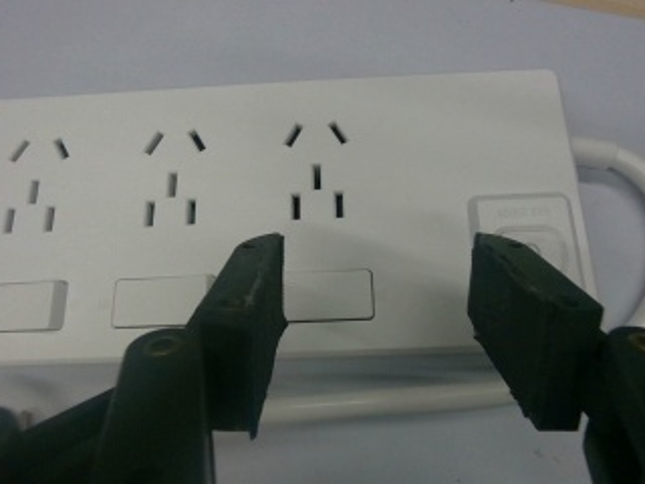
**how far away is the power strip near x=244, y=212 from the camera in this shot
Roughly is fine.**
130 mm.

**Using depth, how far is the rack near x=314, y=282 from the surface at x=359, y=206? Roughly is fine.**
There isn't a rack in this view.

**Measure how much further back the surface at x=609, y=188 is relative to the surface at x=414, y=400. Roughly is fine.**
23 mm.

